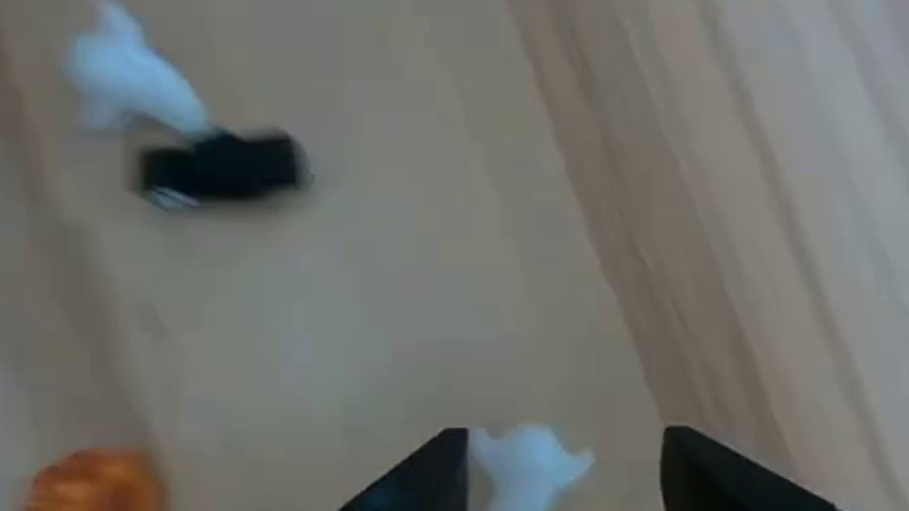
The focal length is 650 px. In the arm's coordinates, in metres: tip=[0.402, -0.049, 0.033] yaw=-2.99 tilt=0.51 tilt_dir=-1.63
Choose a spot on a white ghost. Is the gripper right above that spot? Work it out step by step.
White ghost: at (527, 478)
Where the gripper would land: (527, 447)
Error right in the image ~ 0.001 m
Error up in the image ~ -0.007 m
Image right, in the arm's axes = (cos(yaw), sin(yaw)) = (cos(-2.99), sin(-2.99)) = (-0.989, -0.151)
Image up, in the arm's axes = (-sin(yaw), cos(yaw)) = (0.151, -0.989)
Move = error right * image right + error up * image up = 0.001 * (-0.989, -0.151) + (-0.007) * (0.151, -0.989) = (-0.002, 0.007) m
Target = tip + move = (0.402, -0.049) + (-0.002, 0.007) = (0.400, -0.042) m
Length of the move = sqrt((-0.002)**2 + 0.007**2) = 0.007 m
Lined up (within 0.02 m)? 0.007 < 0.02, so yes
